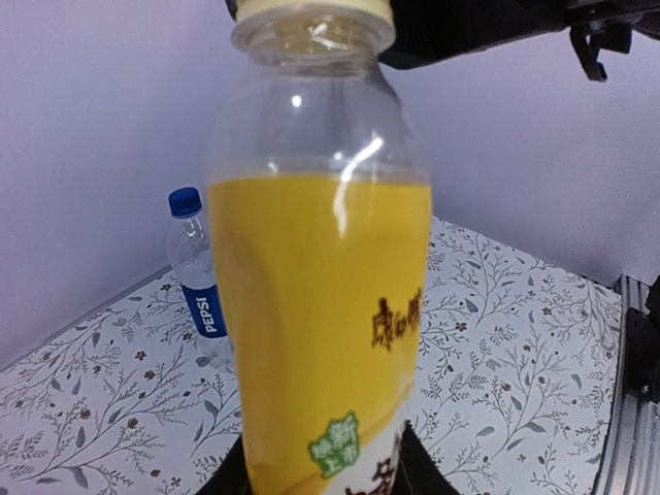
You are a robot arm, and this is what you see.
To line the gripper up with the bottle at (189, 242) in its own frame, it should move 0.13 m to the left and 0.05 m down.
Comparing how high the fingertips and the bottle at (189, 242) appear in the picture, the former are lower.
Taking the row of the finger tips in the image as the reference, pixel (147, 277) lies above it.
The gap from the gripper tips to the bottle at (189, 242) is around 0.27 m.
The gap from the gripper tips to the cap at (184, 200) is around 0.26 m.
